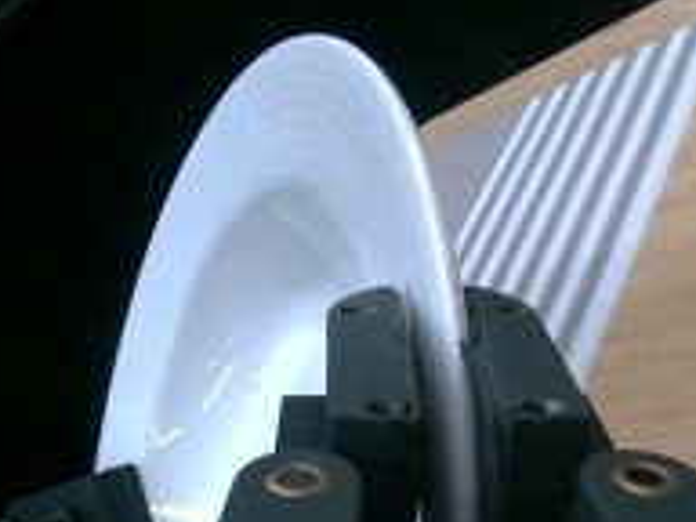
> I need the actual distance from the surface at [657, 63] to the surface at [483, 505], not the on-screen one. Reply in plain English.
A string stretched from the surface at [657, 63] to the surface at [483, 505] would measure 42.1 centimeters.
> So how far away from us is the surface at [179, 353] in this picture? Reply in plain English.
The camera is separated from the surface at [179, 353] by 23.8 centimeters.
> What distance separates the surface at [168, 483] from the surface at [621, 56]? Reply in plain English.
The actual distance between the surface at [168, 483] and the surface at [621, 56] is close to 38.6 centimeters.
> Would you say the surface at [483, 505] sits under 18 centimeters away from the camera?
Yes.
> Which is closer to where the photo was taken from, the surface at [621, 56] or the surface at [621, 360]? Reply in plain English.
Comparing the surface at [621, 56] with the surface at [621, 360], the nearer to the camera is the surface at [621, 360].
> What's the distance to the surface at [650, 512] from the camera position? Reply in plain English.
The surface at [650, 512] appears at a camera distance of 6.4 centimeters.
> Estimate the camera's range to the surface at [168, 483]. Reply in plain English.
The estimated depth of the surface at [168, 483] from the camera is 23.9 centimeters.
